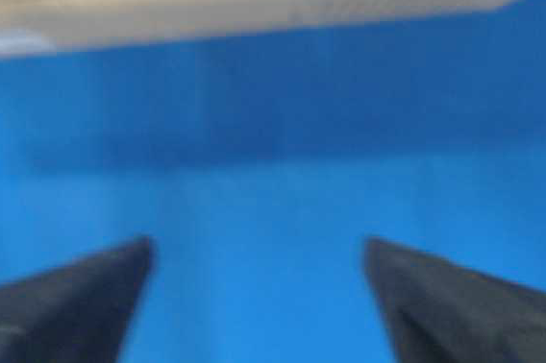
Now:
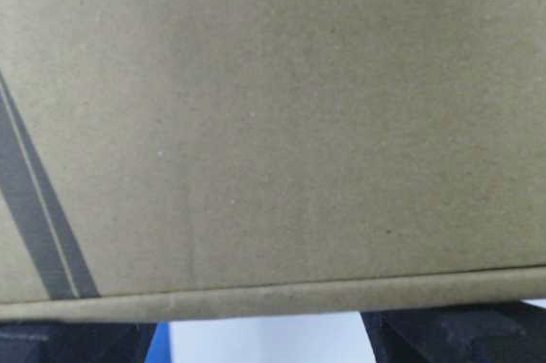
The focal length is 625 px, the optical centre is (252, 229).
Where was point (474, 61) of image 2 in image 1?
out of view
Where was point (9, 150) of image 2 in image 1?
out of view
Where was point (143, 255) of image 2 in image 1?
out of view
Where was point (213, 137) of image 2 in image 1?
out of view
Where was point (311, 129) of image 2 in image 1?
out of view
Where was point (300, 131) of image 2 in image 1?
out of view
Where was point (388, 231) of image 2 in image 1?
out of view
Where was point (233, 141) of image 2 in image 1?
out of view
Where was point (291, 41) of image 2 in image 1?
out of view
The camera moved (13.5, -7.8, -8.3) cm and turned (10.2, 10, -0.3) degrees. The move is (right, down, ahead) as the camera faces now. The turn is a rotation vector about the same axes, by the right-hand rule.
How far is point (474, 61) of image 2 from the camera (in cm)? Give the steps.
In image 1: out of view, so can't triangulate
Depth ≈ 8.3 cm
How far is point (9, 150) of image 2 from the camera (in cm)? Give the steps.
In image 1: out of view, so can't triangulate
Depth ≈ 8.8 cm
